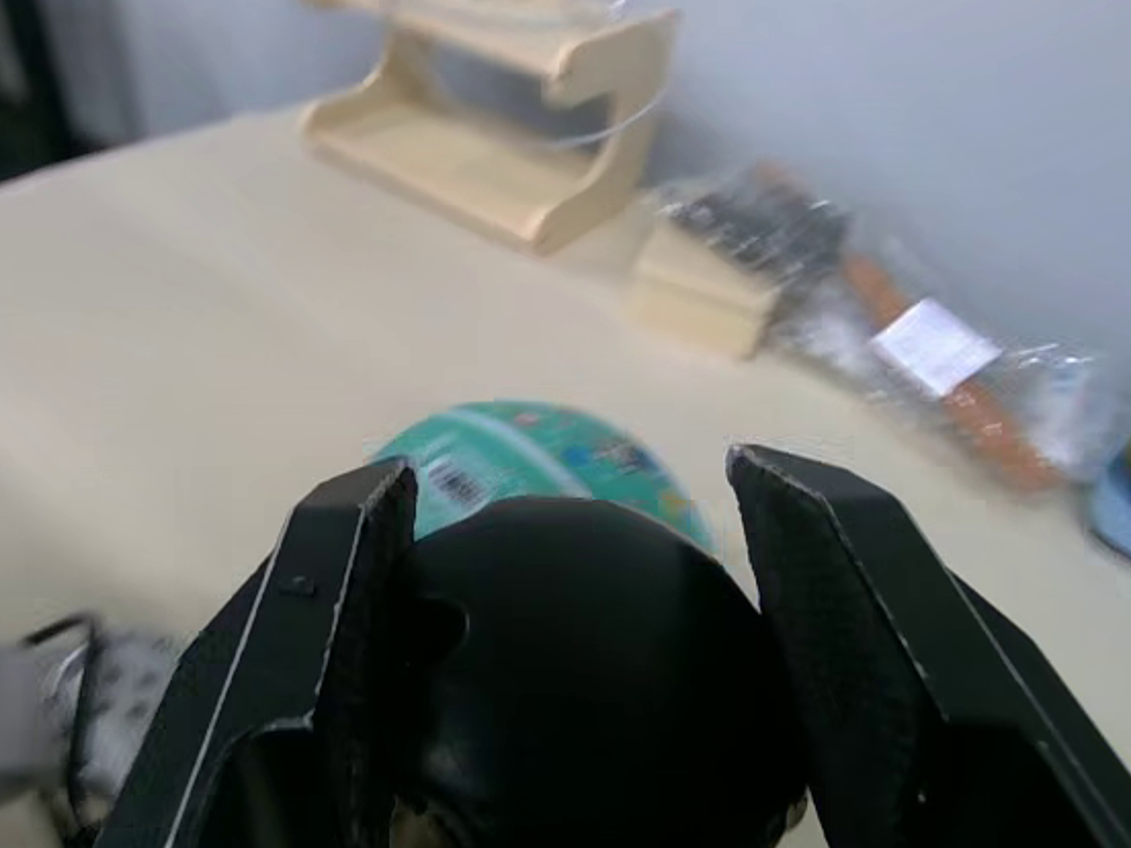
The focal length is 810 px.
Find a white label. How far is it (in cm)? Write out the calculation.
Location: (929, 343)
Opposite edges: (896, 321), (973, 376)
Apparent size = sqrt((973 - 896)^2 + (376 - 321)^2) = 95 px
True size ≈ 6.2 cm
Depth = focal length * true size / apparent size = 810 * 6.2 / 95 = 52.9 cm
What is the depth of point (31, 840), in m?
0.337
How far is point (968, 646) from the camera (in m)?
0.060
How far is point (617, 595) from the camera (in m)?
0.077
